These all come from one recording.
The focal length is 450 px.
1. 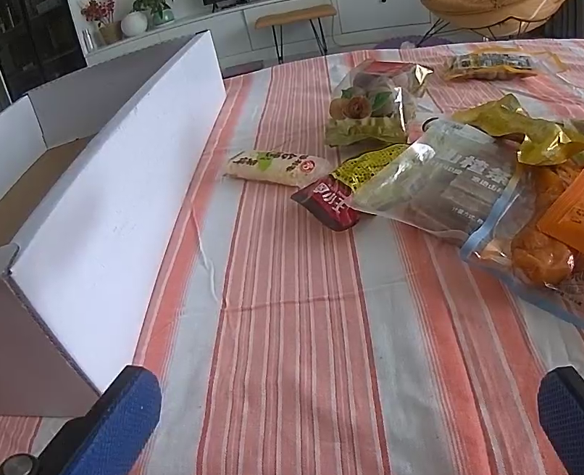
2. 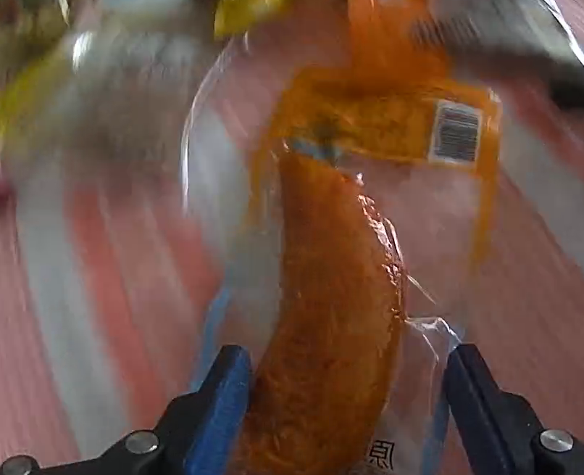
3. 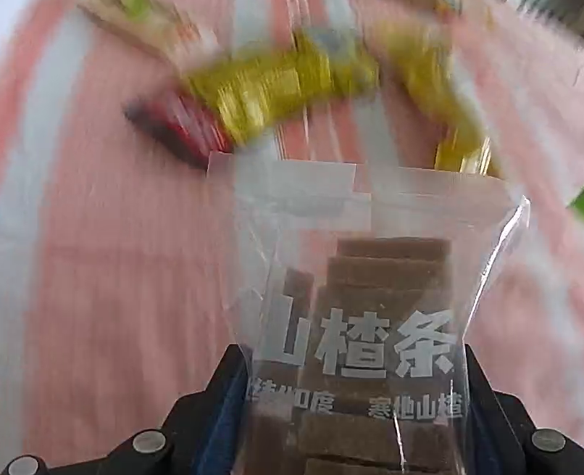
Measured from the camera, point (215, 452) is 8.1 cm away.
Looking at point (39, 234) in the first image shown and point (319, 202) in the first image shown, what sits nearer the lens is point (39, 234) in the first image shown.
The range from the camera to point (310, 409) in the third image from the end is 17.5 cm.
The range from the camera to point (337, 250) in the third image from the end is 25.5 cm.
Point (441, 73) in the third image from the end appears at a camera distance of 53.0 cm.
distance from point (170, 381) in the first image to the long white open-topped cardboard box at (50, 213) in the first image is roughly 9.5 cm
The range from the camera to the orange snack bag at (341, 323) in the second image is 11.7 cm.
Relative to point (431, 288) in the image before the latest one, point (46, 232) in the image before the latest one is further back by 3.1 cm.
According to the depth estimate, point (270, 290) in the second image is 14.4 cm from the camera.
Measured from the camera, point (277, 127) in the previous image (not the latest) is 17.8 cm away.
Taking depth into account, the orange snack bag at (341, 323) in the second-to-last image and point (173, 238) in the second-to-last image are 8.2 cm apart.
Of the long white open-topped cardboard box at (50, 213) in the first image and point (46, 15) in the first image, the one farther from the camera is point (46, 15) in the first image.
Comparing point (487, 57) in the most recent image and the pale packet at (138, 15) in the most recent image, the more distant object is point (487, 57) in the most recent image.
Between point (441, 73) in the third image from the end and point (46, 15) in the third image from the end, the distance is 338.9 cm.
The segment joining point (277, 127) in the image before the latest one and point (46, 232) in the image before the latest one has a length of 11.0 cm.
